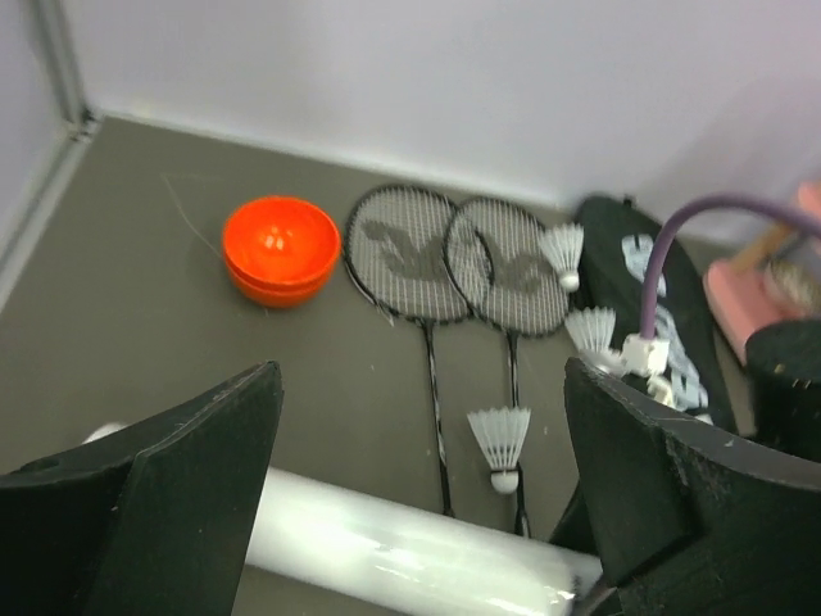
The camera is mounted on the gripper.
<question>Would a camera move just long enough to touch the long white tube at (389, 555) be too short to touch the shuttlecock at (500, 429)?</question>
<answer>yes</answer>
<question>Suppose a leash fixed at the camera lets a toy go as far as the shuttlecock at most. Could the toy get to the long white tube?</question>
<answer>yes</answer>
